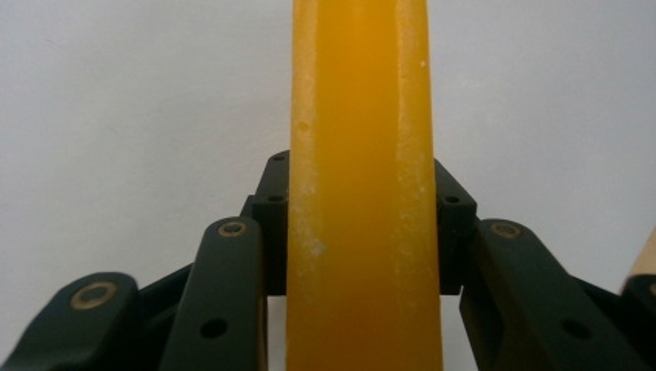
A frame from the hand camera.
more remote of the block seen at (361,116) and the point at (138,31) - the point at (138,31)
which nearer the point at (138,347) vs the point at (570,54) - the point at (138,347)
which farther the point at (387,350) vs the point at (536,54) - the point at (536,54)
Distance (the block seen at (361,116), the point at (138,31)) - 12.6 centimeters
camera-to-point at (260,93) distance - 14.8 centimeters
